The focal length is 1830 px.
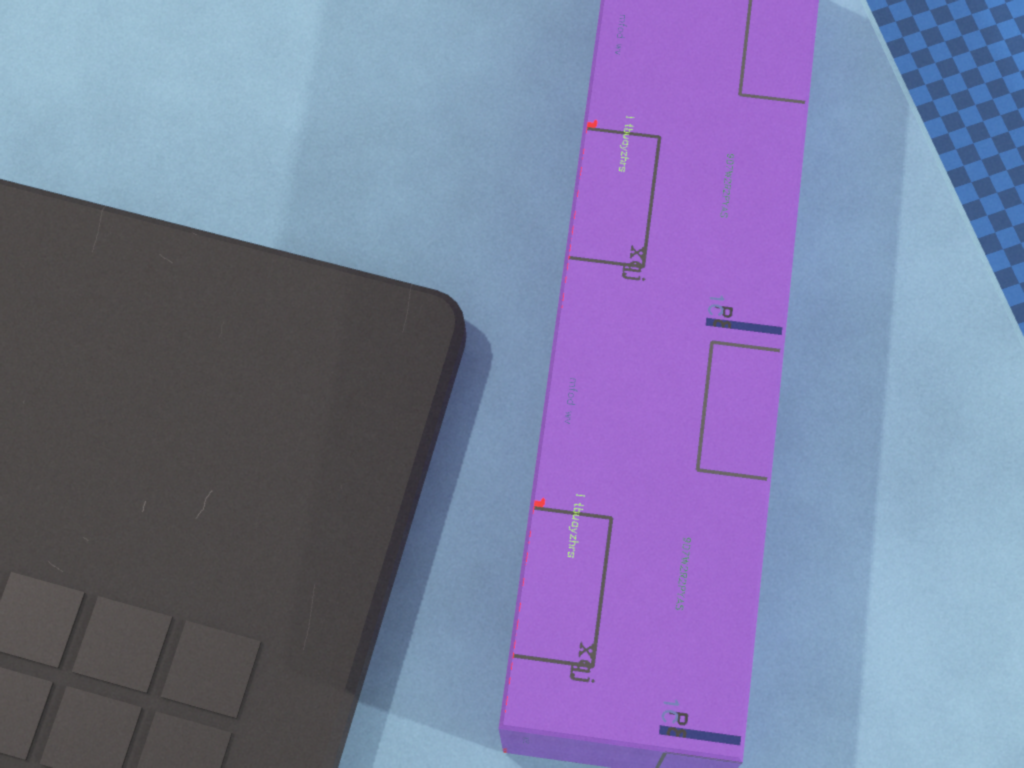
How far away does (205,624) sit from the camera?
0.373 metres

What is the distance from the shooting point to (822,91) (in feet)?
1.378

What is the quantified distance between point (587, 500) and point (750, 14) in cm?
11.0

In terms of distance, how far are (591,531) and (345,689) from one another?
62 mm

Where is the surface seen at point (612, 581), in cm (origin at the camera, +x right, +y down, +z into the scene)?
(1.9, 3.7, 34.5)

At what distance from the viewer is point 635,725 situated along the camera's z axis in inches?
13.26

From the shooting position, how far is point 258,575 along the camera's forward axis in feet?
1.232

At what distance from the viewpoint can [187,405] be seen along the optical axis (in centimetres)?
38.7

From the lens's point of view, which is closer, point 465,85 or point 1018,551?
point 1018,551

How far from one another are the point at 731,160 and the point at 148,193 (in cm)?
13.4

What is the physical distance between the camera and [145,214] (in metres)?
0.414

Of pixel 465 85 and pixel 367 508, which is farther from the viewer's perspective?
pixel 465 85

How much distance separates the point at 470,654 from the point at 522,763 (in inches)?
0.98

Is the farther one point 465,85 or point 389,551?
point 465,85

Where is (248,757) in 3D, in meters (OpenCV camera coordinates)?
(-0.052, 0.074, 0.364)

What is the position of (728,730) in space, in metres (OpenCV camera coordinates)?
(0.040, 0.064, 0.336)

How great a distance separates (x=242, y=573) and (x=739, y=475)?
0.104 meters

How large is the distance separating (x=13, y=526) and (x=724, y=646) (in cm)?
14.9

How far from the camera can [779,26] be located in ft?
1.247

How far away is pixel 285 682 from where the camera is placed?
369 millimetres

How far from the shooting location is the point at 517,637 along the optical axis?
34.2 centimetres
